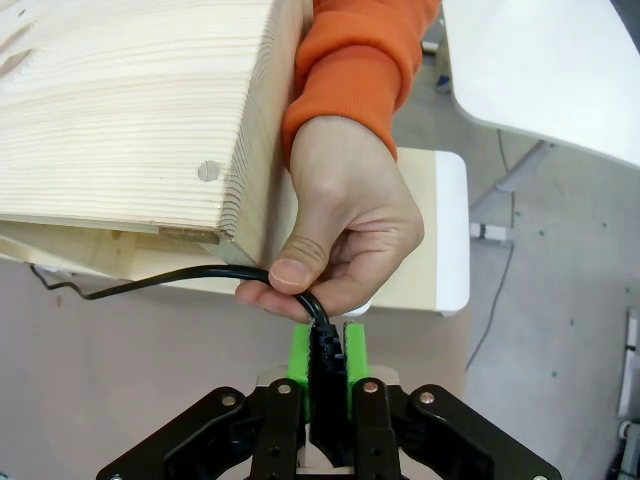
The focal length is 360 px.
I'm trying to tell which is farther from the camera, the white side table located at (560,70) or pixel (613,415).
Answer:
Pixel (613,415).
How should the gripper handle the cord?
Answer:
Hold it firmly by its thick plug end and avoid pulling hard on the thin cord.
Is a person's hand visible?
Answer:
Yes, a hand is visible near the gripper.
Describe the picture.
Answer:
A hand in an orange sleeve holds a black cord whose end is between a gripper's green-tipped jaws, beside a pale wooden structure.
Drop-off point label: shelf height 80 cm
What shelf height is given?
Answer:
80 cm
